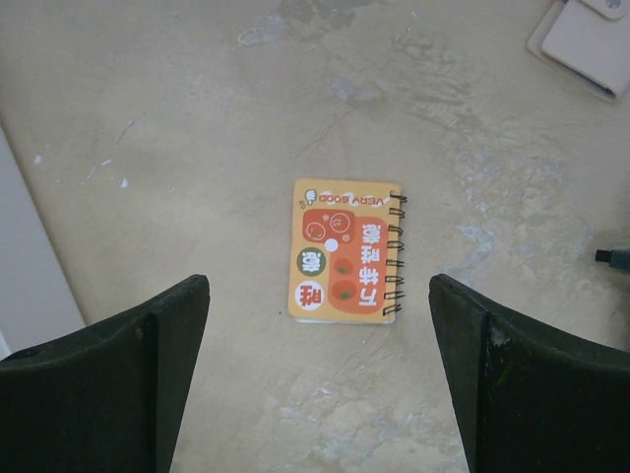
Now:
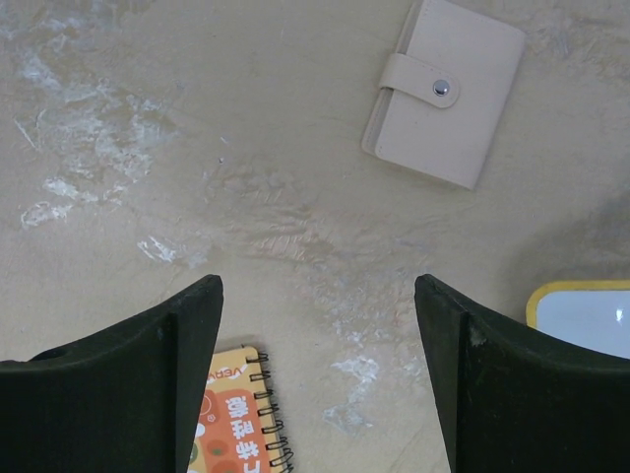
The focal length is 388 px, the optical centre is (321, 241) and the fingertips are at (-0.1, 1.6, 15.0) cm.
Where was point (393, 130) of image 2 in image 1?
[561, 30]
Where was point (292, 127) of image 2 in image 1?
[472, 17]
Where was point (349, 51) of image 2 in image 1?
out of view
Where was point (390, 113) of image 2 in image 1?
[562, 16]
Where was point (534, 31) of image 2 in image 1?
out of view
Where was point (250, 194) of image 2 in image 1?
[424, 62]
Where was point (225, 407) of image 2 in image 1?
[361, 231]
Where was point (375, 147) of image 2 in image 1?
[543, 41]
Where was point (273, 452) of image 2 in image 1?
[390, 285]
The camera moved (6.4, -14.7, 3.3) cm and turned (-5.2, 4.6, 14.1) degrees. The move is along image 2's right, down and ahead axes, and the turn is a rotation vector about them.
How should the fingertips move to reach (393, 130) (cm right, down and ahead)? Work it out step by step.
Match in image 1: (561, 30)
Lens distortion: small
With the camera's turn undone = (561, 30) rotated by (5.2, -4.6, -14.1) degrees = (470, -59)
Parallax in y = -59 - 130 = -189 px
Pixels from centre = -59 - 241 = -300 px
Depth = (focal length · move down - pixels from centre · move ahead) / parallax = (388 · (-14.7) - (-300) · 3.3) / (-189) = (-5703.6 - (-990)) / (-189) = -4713.6 / (-189) = 24.9 cm
Right of the camera = (x - centre x) · depth / focal length = (393 - 321) · 24.9 / 388 = 4.6 cm
Down from the camera = (y - centre y) · depth / focal length = (130 - 241) · 24.9 / 388 = -7.1 cm
From the fingertips = (right, down, depth) - fingertips = (4.6, -7.1, 24.9) - (-0.1, 1.6, 15.0) = (4.7, -8.7, 9.9) cm
Between the fingers? no
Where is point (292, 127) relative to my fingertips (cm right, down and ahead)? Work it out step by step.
Match in image 1: (472, 17)
Lens distortion: small
With the camera's turn undone = (472, 17) rotated by (5.2, -4.6, -14.1) degrees = (381, -55)
Parallax in y = -55 - 127 = -182 px
Pixels from centre = -55 - 241 = -296 px
Depth = (focal length · move down - pixels from centre · move ahead) / parallax = (388 · (-14.7) - (-296) · 3.3) / (-182) = (-5703.6 - (-976.8)) / (-182) = -4726.8 / (-182) = 26.0 cm
Right of the camera = (x - centre x) · depth / focal length = (292 - 321) · 26.0 / 388 = -1.9 cm
Down from the camera = (y - centre y) · depth / focal length = (127 - 241) · 26.0 / 388 = -7.6 cm
From the fingertips = (right, down, depth) - fingertips = (-1.9, -7.6, 26.0) - (-0.1, 1.6, 15.0) = (-1.8, -9.2, 11.0) cm
Between the fingers? no
